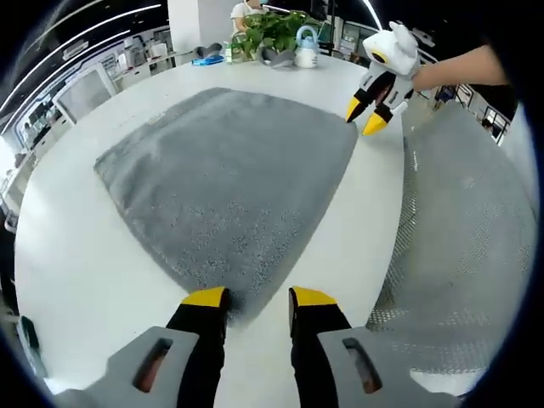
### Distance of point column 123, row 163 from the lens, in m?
0.208

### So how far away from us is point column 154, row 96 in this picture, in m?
0.397

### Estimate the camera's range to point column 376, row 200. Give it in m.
0.182

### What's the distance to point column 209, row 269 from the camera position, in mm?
133

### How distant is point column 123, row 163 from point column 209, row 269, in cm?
22.4

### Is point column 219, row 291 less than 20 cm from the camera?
yes

